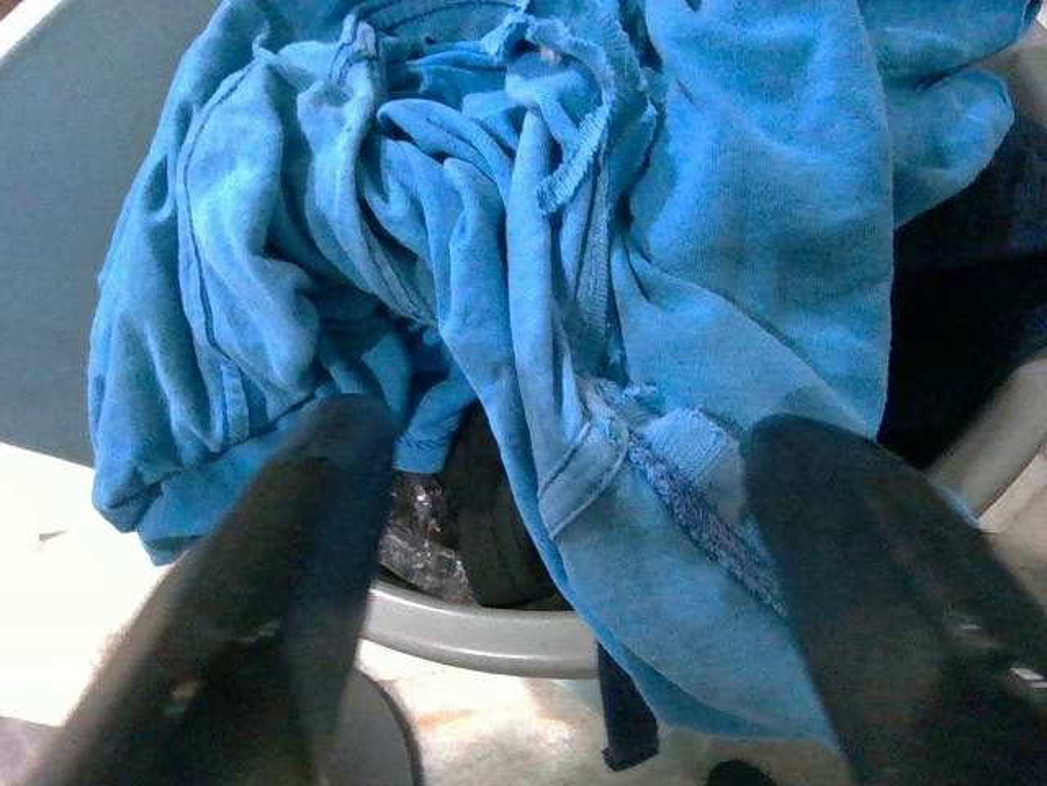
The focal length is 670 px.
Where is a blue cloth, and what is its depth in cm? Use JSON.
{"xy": [606, 220], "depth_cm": 14.0}
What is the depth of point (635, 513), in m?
0.121
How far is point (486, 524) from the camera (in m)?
0.174
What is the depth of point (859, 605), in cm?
7.1
